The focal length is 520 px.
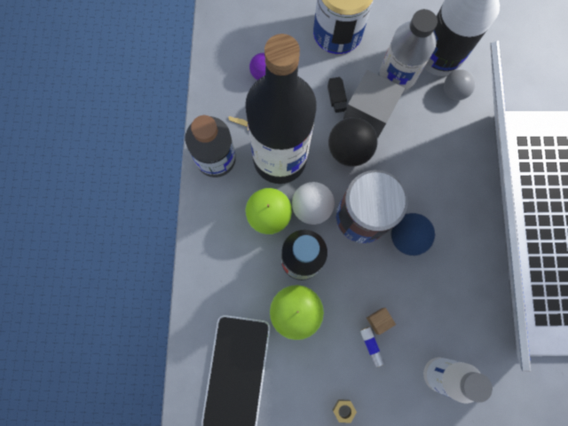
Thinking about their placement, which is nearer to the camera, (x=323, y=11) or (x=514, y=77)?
(x=323, y=11)

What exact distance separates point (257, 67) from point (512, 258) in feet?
1.374

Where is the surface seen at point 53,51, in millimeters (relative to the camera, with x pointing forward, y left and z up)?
(1484, 663, 463)

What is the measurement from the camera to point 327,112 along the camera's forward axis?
2.449 ft

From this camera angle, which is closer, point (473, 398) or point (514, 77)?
point (473, 398)

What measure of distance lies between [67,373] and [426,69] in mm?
1122

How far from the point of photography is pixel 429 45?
0.641 meters

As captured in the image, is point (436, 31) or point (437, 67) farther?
point (437, 67)

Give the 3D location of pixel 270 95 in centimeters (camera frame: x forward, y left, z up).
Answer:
(49.7, 1.3, 11.3)

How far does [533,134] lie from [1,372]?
1.319 m

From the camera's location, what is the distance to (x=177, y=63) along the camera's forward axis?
4.864 ft

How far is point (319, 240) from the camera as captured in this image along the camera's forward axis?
616 mm

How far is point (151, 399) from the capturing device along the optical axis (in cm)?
129.8

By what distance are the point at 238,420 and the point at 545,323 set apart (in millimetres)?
419

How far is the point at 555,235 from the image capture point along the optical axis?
702 millimetres

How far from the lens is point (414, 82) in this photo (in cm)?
72.5

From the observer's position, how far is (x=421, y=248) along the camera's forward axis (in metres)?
0.662
